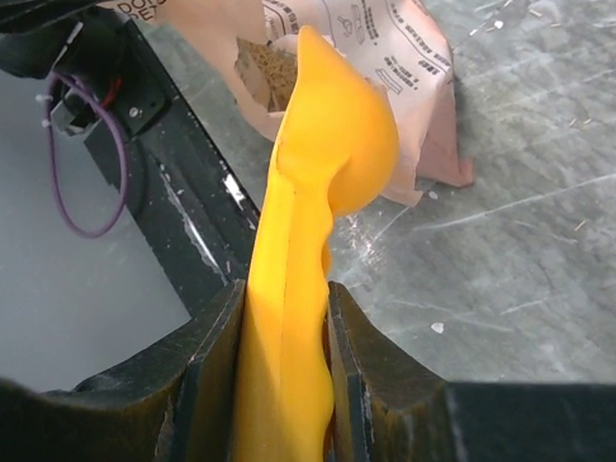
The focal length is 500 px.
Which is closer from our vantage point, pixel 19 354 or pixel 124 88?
pixel 124 88

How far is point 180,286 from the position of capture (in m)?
0.496

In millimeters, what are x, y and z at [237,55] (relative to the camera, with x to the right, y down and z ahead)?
(-35, -86, 245)

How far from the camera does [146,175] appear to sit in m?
0.518

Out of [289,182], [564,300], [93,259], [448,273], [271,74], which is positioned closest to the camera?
[289,182]

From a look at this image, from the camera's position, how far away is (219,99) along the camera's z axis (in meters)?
0.492

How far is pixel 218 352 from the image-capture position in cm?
9.4

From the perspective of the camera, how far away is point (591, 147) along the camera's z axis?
1.190 ft

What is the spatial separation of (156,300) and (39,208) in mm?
201

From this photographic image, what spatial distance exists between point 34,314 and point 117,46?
32.2 centimetres

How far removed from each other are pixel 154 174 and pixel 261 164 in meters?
0.124

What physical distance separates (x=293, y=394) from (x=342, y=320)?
0.063ft

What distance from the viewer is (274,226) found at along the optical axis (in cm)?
14.6

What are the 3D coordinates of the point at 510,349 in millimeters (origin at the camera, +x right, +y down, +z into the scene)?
(154, 91, 379)

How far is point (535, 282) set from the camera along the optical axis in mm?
374

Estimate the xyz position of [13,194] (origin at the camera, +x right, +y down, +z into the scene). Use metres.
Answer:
(-0.360, -0.044, 0.600)

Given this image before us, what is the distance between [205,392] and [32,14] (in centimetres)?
23.3

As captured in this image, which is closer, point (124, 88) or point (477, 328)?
point (477, 328)

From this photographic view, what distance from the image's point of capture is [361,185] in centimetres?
18.2

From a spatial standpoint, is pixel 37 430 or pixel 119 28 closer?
pixel 37 430

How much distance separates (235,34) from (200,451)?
206 millimetres

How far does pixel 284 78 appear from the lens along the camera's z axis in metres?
0.254

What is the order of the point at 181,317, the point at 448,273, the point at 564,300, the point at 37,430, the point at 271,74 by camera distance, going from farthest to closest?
the point at 181,317 → the point at 448,273 → the point at 564,300 → the point at 271,74 → the point at 37,430
